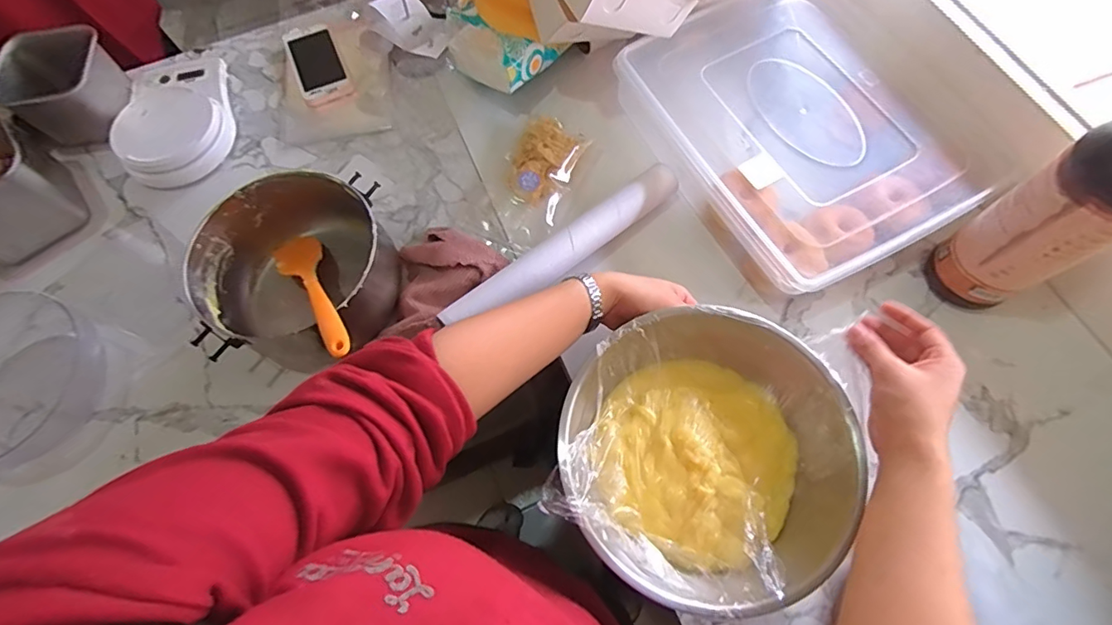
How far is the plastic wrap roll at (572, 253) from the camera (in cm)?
56.4
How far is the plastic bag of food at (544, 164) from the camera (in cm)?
62.5
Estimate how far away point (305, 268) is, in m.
0.509
